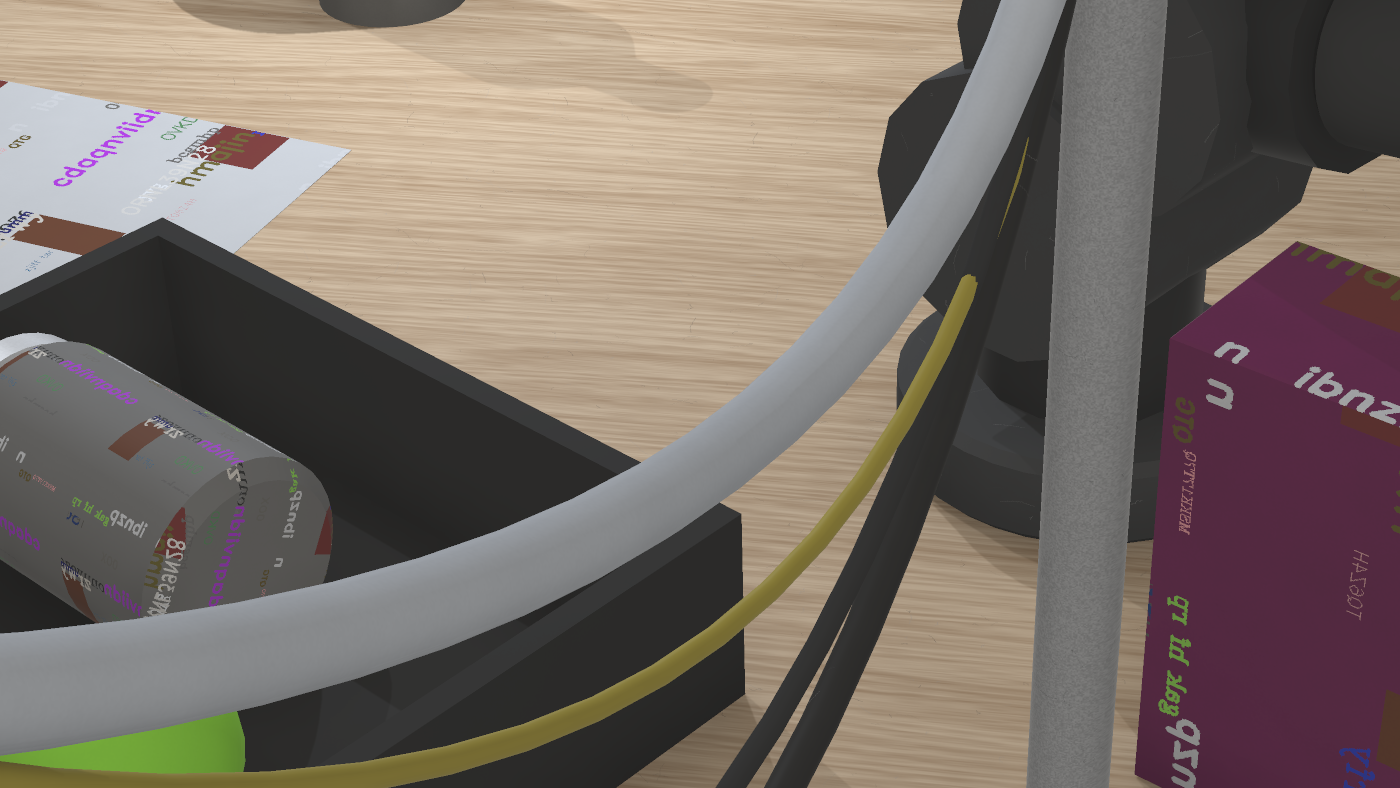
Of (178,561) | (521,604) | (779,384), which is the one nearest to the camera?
(521,604)

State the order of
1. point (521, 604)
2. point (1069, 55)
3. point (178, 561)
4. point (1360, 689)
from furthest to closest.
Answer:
point (178, 561) > point (1360, 689) > point (1069, 55) > point (521, 604)

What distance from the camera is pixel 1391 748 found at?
0.809m

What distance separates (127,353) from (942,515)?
31.9 centimetres

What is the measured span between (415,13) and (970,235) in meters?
0.490

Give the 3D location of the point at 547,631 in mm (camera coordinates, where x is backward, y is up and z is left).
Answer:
(-838, -72, 47)

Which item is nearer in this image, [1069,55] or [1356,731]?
[1069,55]

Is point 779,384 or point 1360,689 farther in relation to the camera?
point 1360,689

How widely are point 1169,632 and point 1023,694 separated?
8.8 centimetres

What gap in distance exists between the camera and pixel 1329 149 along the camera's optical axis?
34.93 inches

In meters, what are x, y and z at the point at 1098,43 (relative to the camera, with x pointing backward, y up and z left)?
(-0.609, 0.078, -0.088)

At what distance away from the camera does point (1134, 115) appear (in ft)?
2.029

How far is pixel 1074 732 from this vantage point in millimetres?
717

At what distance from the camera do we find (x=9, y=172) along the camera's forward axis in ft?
4.104

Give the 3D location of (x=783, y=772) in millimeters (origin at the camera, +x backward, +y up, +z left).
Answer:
(-522, -72, -16)

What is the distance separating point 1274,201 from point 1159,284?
0.066m

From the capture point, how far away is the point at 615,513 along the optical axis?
1.346 feet

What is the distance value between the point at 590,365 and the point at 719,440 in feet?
2.162

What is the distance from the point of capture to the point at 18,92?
131.8 centimetres

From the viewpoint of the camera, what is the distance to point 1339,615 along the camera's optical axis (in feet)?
2.625

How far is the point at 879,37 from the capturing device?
1.345 metres

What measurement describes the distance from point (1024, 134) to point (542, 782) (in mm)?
360
